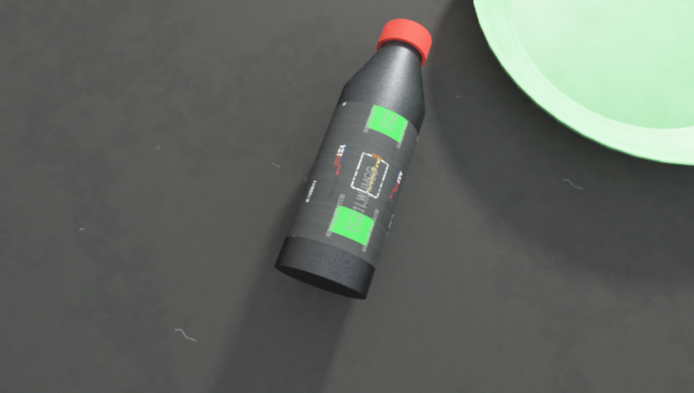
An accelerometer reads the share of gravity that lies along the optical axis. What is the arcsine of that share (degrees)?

72

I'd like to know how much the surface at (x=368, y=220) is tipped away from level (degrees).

35

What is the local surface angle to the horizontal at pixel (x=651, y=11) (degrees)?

0

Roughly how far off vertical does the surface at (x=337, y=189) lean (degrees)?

78

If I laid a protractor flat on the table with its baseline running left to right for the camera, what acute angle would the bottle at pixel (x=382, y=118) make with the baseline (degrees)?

71

